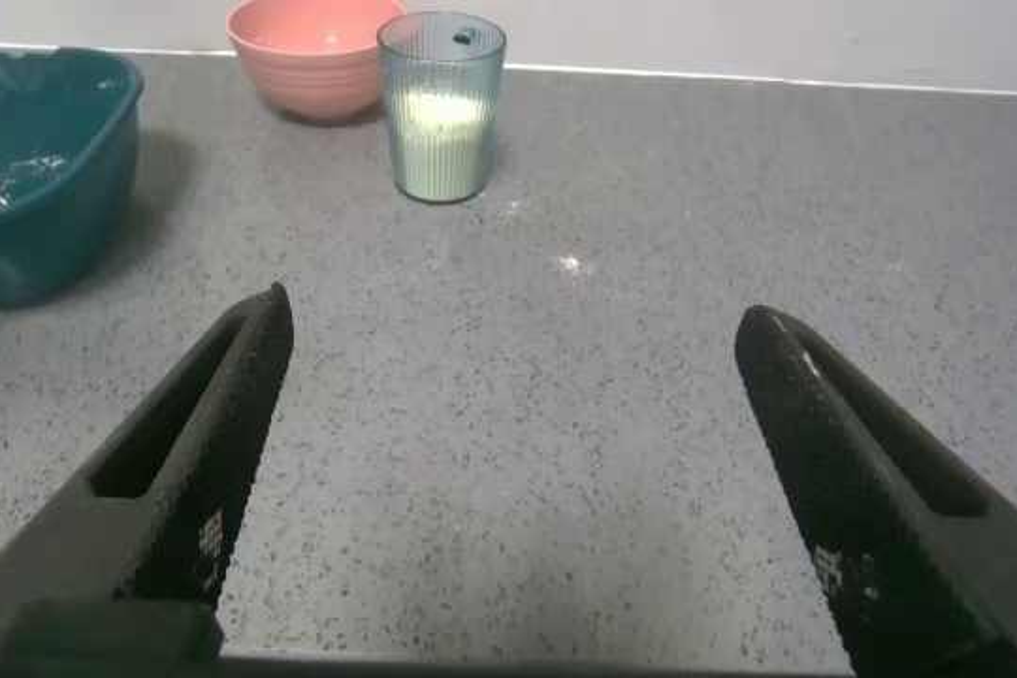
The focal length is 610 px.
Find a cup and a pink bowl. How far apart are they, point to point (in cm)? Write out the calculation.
Cup: pixel (439, 46), depth ≈ 43.6 cm
Pink bowl: pixel (302, 74), depth ≈ 46.0 cm
Difference in the image plane ≈ 10.5 cm
Depth difference = 46.0 - 43.6 = 2.4 cm
Distance = sqrt(difference in the image plane^2 + depth difference^2) = sqrt(10.5^2 + 2.4^2) = 10.8 cm
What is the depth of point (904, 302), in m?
0.397
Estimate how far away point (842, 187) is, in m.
0.489
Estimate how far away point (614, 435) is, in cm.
31.7
